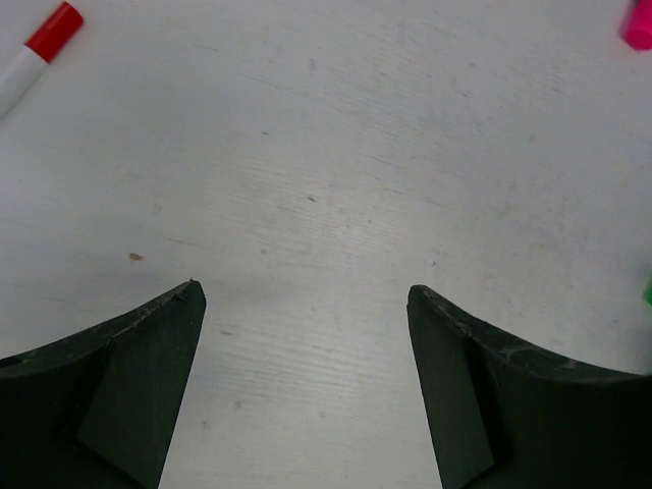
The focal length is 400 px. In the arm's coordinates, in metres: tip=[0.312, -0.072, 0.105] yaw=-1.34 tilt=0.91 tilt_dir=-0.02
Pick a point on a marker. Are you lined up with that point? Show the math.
Marker: at (42, 48)
Going straight down, the gripper lands at: (264, 274)
Offset right in the picture ≈ -0.114 m
Offset up in the picture ≈ 0.117 m
Picture right, in the arm's axes = (cos(yaw), sin(yaw)) = (cos(-1.34), sin(-1.34)) = (0.229, -0.973)
Picture up, in the arm's axes = (-sin(yaw), cos(yaw)) = (0.973, 0.229)
Move = offset right × picture right + offset up × picture up = -0.114 × (0.229, -0.973) + 0.117 × (0.973, 0.229) = (0.088, 0.138) m
Goal = tip + move = (0.312, -0.072) + (0.088, 0.138) = (0.400, 0.066) m
Distance to move = √(0.088² + 0.138²) = 0.164 m
Lined up (within 0.02 m)? 0.164 ≥ 0.02, so no
